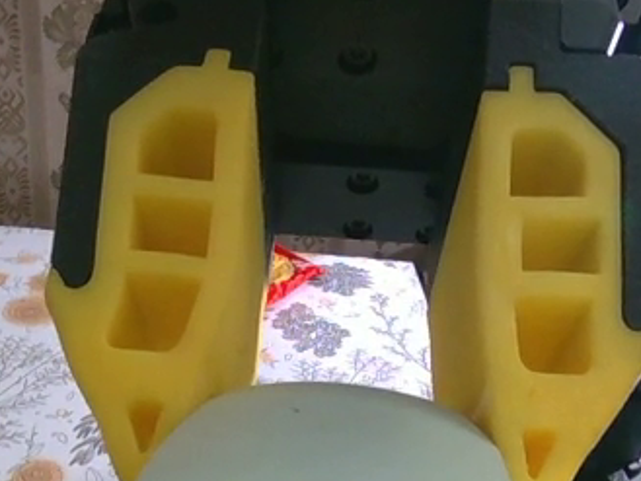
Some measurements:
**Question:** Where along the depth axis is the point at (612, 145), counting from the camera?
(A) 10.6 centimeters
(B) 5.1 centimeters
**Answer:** (A)

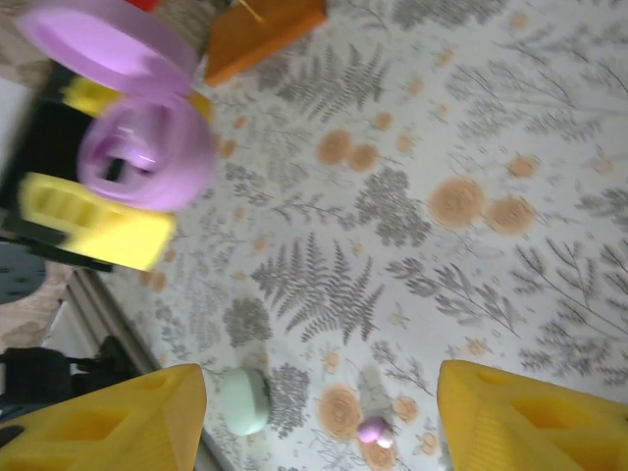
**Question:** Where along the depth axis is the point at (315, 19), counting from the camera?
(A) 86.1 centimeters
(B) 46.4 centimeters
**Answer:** (B)

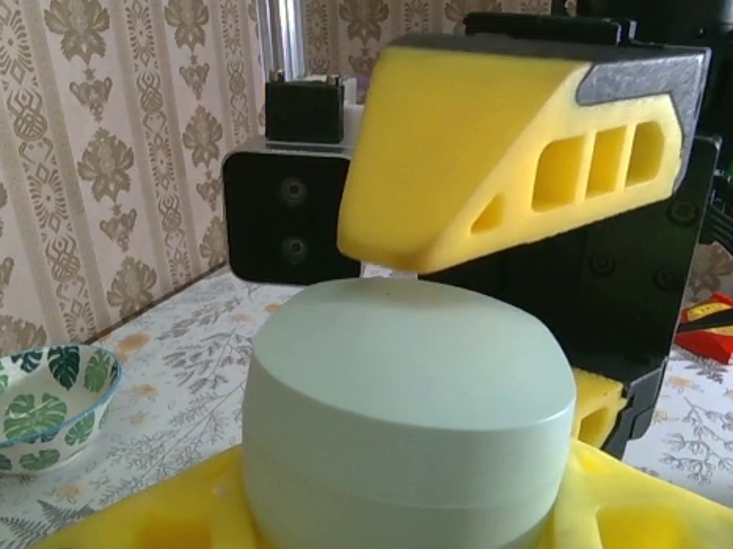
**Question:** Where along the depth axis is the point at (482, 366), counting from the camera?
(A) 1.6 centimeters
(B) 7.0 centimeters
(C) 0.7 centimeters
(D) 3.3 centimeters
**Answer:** (B)

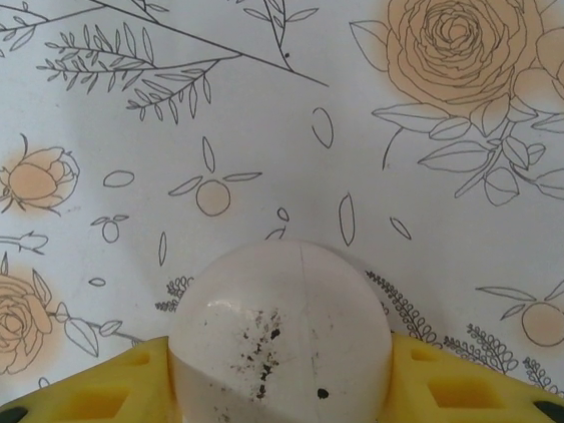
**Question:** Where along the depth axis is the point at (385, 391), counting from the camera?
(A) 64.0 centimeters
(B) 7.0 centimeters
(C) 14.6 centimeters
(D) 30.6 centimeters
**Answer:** (B)

